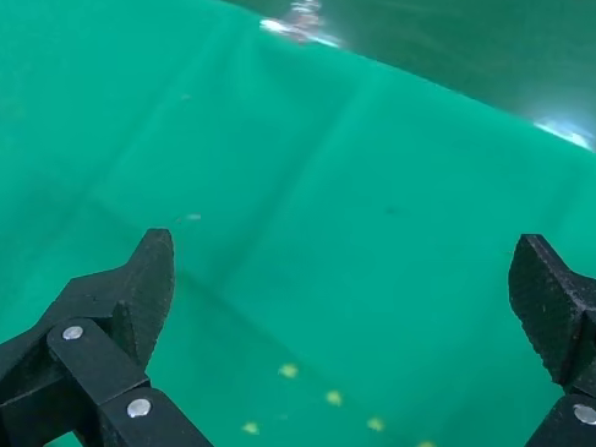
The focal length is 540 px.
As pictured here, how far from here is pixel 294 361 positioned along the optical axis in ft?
1.786

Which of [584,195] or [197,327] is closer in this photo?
[584,195]

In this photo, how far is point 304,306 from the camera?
0.555 meters

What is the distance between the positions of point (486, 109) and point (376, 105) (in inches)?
4.56

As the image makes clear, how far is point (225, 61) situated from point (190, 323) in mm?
329

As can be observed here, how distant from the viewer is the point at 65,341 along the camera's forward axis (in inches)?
3.92

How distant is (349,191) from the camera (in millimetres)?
566

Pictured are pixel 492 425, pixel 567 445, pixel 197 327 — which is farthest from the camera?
pixel 197 327

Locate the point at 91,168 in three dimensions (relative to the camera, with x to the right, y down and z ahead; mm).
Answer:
(-283, -76, 736)

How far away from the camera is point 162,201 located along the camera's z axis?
0.669 meters

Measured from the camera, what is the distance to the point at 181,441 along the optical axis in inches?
3.05

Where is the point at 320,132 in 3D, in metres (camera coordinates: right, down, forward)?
(0.025, -0.102, 0.599)

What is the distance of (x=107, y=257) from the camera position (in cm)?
68.4

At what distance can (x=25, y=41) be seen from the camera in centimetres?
87.4

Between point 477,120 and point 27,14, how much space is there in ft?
2.522

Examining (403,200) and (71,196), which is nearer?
(403,200)

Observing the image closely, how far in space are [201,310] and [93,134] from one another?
32.0 centimetres

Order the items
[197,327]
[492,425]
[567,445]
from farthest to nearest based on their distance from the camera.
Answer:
[197,327]
[492,425]
[567,445]

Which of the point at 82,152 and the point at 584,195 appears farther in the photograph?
the point at 82,152

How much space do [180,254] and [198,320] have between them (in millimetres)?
84

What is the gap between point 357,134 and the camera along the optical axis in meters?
0.578

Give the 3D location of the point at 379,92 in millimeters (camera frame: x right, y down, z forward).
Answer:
(89, -143, 579)

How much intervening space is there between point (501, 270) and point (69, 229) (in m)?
0.550
